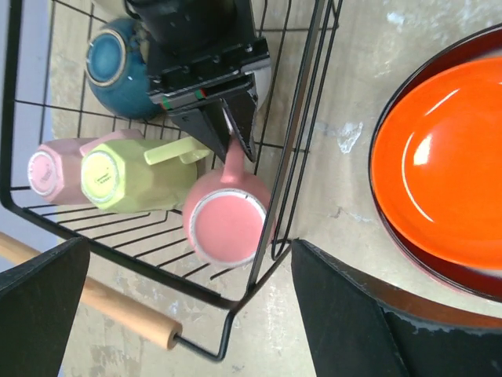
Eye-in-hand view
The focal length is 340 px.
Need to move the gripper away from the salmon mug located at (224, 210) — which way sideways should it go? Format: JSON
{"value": "left"}

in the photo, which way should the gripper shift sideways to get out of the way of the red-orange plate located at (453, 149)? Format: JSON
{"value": "left"}

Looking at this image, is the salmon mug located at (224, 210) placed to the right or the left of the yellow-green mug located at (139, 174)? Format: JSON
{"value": "right"}

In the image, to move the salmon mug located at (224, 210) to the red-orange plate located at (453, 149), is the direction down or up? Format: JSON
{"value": "up"}

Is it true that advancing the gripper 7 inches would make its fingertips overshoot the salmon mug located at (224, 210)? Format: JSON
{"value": true}

